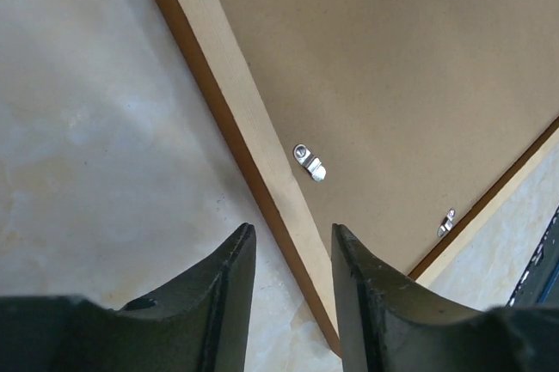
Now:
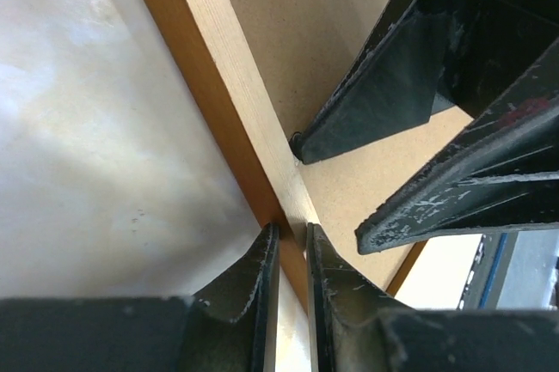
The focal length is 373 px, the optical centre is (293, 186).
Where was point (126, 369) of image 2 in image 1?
on the gripper
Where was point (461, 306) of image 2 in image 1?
[511, 303]
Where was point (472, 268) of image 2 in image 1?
[528, 268]
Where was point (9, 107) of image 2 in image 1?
[149, 124]
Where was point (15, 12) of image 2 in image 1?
[156, 65]
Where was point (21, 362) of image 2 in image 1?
on the gripper
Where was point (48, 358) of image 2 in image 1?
on the gripper
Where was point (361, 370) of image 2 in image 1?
on the gripper
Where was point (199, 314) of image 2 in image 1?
on the gripper
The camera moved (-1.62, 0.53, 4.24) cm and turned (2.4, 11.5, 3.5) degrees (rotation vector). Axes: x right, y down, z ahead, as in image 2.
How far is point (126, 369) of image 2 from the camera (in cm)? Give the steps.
In image 1: it moves with the camera, so can't triangulate
Depth by eye: about 3.0 cm
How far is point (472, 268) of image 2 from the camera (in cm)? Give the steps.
In image 1: (528, 268)
Lens distortion: small
Corrected for the turn = (528, 268) rotated by (-2.4, -11.5, -3.5) degrees = (440, 265)
Shift in x = 440 - 472 = -32 px
Pixels from centre = 440 - 293 = 147 px
Depth = (focal length * move right - pixels from centre * move ahead) / shift = (373 * (-1.62) - 147 * 4.24) / (-32) = (-604.26 - 623.28) / (-32) = -1227.54 / (-32) = 38.4 cm
